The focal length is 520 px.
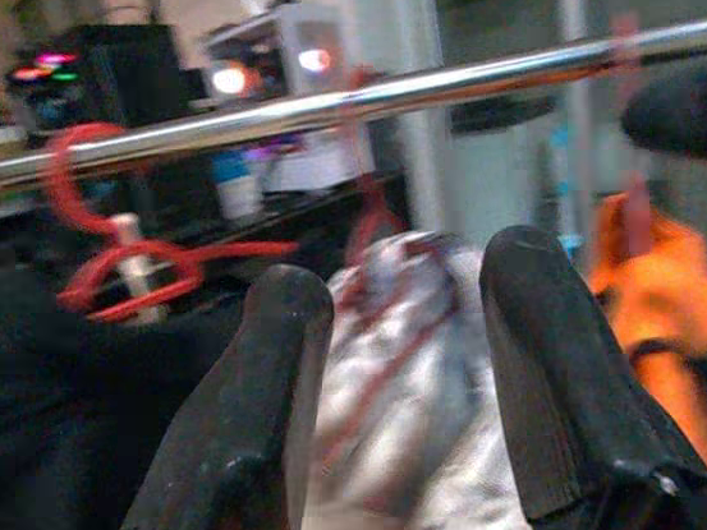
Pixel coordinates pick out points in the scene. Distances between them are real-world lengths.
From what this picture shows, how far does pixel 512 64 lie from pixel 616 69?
5.9 cm

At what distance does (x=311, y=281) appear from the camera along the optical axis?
0.096 metres

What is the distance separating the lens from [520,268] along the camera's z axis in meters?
0.086

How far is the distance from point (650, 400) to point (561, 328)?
0.046 ft

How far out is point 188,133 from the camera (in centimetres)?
32.0

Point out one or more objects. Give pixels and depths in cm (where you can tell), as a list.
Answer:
- silvery garment (402, 391)
- rail (336, 106): 30.2 cm

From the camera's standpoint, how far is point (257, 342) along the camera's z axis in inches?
2.89

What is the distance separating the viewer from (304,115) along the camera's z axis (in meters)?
0.305

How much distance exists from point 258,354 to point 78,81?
1.019m

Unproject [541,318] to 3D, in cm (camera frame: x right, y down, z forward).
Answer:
(2.7, 0.8, 7.3)

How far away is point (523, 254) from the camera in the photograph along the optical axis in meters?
0.091

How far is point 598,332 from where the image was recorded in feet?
0.234

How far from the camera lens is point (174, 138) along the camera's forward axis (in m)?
0.322

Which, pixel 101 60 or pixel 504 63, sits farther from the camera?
pixel 101 60

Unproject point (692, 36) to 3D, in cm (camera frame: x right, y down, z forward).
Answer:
(18.4, -12.5, 27.0)

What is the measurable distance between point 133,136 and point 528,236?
293 mm
